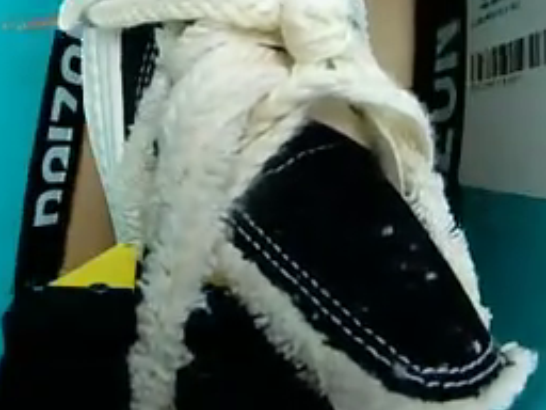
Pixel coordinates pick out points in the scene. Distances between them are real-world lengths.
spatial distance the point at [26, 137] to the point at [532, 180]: 0.193 m
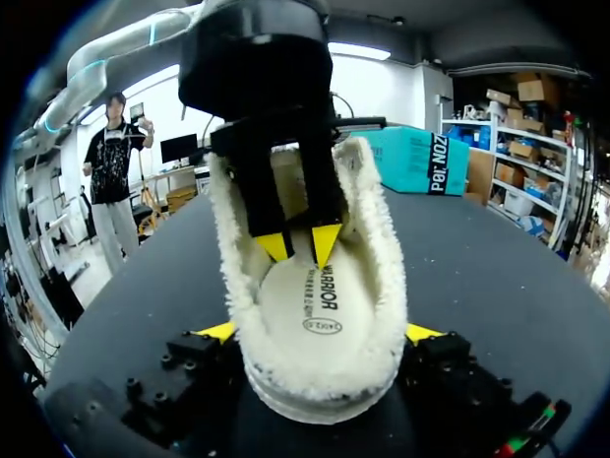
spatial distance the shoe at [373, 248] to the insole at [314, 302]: 0.041 m
